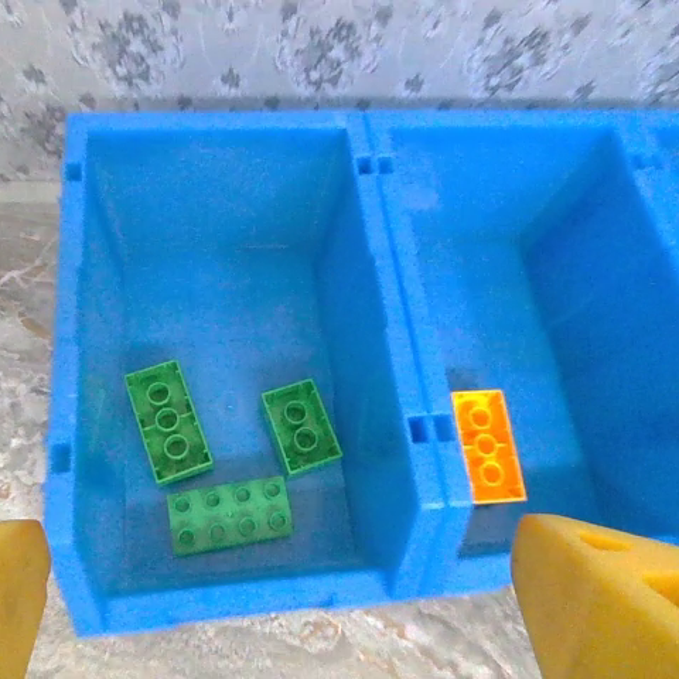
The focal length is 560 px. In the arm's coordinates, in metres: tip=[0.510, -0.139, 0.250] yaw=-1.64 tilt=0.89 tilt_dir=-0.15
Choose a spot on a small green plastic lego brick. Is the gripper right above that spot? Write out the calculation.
Small green plastic lego brick: pixel (229, 515)
Going straight down, the gripper lands at: (238, 583)
Offset right in the image ~ -0.003 m
Offset up in the image ~ 0.034 m
Image right, in the arm's axes = (cos(yaw), sin(yaw)) = (cos(-1.64), sin(-1.64)) = (-0.069, -0.998)
Image up, in the arm's axes = (-sin(yaw), cos(yaw)) = (0.998, -0.069)
Move = offset right * image right + offset up * image up = -0.003 * (-0.069, -0.998) + 0.034 * (0.998, -0.069) = (0.034, 0.001) m
Goal = tip + move = (0.510, -0.139) + (0.034, 0.001) = (0.544, -0.138) m
Distance to move = sqrt(0.034**2 + 0.001**2) = 0.034 m
Lined up (within 0.02 m)? 0.034 >= 0.02, so no
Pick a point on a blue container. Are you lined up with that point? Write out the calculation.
Blue container: pixel (393, 258)
Going straight down, the gripper lands at: (238, 583)
Offset right in the image ~ 0.067 m
Offset up in the image ~ 0.138 m
Image right, in the arm's axes = (cos(yaw), sin(yaw)) = (cos(-1.64), sin(-1.64)) = (-0.069, -0.998)
Image up, in the arm's axes = (-sin(yaw), cos(yaw)) = (0.998, -0.069)
Move = offset right * image right + offset up * image up = 0.067 * (-0.069, -0.998) + 0.138 * (0.998, -0.069) = (0.133, -0.076) m
Goal = tip + move = (0.510, -0.139) + (0.133, -0.076) = (0.643, -0.215) m
Distance to move = sqrt(0.133**2 + (-0.076)**2) = 0.153 m
Lined up (within 0.02 m)? 0.153 >= 0.02, so no
